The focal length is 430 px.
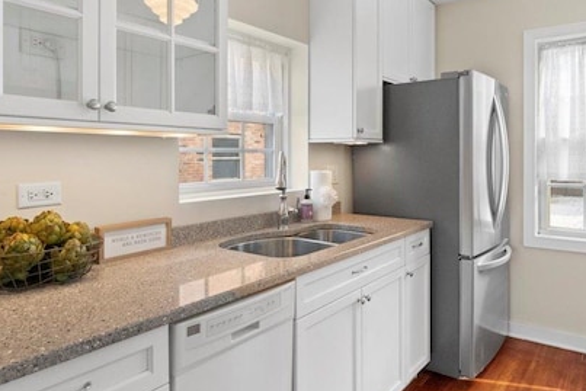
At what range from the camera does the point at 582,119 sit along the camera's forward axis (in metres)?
2.68

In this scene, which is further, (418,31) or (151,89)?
(418,31)

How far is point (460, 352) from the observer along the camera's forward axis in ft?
8.14

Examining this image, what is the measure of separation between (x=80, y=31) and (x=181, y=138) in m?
0.82

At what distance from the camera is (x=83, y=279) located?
1498 mm

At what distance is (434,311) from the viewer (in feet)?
8.39

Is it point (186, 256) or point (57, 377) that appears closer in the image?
point (57, 377)

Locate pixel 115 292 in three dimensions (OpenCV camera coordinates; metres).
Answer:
(-0.51, 0.28, 1.35)

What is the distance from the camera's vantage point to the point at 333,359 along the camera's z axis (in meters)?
1.80

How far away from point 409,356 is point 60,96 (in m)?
2.03

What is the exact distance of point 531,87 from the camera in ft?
9.31

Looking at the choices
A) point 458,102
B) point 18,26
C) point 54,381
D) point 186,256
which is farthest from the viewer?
point 458,102

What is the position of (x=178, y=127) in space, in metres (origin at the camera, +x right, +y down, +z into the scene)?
(-0.40, -0.25, 1.58)

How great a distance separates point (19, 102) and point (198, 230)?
0.98 m

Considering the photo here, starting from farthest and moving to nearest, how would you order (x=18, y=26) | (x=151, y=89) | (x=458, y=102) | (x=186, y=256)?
(x=458, y=102) > (x=186, y=256) > (x=151, y=89) > (x=18, y=26)

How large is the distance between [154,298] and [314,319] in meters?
0.65

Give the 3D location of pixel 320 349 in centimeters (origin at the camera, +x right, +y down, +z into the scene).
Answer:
(12, 60, 174)

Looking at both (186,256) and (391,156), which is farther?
(391,156)

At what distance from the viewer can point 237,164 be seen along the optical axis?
8.20 ft

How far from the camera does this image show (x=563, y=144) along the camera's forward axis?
2.78 metres

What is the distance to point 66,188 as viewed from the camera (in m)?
1.63

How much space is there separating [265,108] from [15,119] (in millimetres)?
1470

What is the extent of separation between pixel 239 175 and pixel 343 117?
698mm
